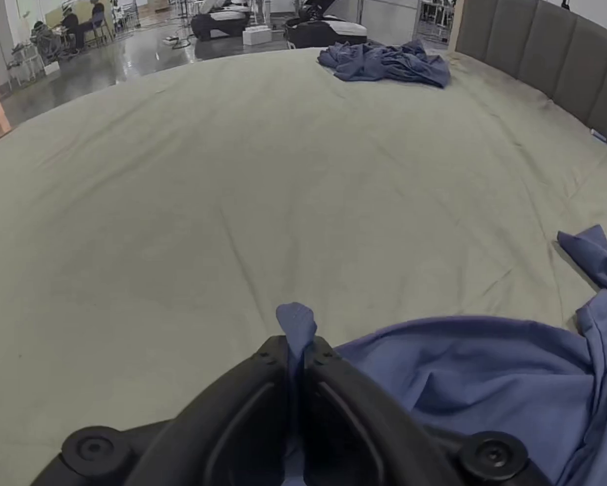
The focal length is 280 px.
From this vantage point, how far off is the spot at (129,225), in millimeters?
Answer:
Depth: 234 millimeters.
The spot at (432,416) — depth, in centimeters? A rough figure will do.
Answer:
13 centimeters or so.
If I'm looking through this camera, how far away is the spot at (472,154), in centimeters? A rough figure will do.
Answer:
Around 33 centimeters.
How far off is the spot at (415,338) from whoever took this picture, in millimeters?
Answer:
About 156 millimeters.
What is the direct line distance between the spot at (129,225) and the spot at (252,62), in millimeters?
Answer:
They're about 543 millimeters apart.
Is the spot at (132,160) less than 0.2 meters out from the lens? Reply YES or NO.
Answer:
NO
